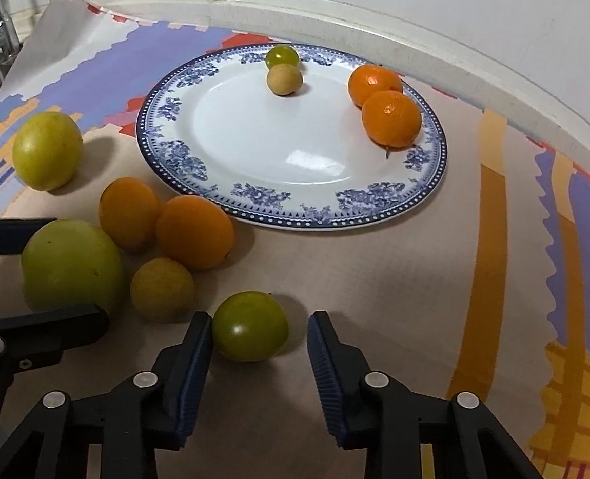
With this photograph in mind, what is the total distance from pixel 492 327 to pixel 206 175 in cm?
17.5

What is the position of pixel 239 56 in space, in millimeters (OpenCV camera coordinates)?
(-47, -167, 250)

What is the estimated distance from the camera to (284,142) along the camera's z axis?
7.72 inches

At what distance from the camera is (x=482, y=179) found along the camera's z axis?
0.667 feet

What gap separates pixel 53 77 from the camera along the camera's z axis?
0.831 feet

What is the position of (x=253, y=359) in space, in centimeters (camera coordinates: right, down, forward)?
(-1.5, 4.4, 11.0)

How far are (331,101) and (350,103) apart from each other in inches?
0.59

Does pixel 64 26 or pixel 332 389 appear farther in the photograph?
pixel 64 26

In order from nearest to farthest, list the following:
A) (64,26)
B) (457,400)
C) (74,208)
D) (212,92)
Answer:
(457,400) → (74,208) → (212,92) → (64,26)

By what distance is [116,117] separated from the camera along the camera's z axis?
20.6cm

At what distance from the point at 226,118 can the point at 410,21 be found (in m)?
0.198

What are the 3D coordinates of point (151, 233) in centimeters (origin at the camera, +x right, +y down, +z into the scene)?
(-6.4, -0.3, 13.2)

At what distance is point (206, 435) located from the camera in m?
0.103

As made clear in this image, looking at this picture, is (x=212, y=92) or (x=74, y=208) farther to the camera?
(x=212, y=92)

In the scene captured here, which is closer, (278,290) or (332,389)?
(332,389)

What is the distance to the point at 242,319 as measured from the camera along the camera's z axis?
0.108 m

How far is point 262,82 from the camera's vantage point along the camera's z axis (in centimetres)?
23.7

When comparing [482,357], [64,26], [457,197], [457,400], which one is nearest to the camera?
[457,400]

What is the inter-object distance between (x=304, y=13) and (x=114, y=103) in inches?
7.97

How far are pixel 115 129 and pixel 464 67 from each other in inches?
11.81

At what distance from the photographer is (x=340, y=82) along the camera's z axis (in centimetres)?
24.7

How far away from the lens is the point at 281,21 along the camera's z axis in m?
0.268

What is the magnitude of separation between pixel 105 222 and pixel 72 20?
38.9 centimetres
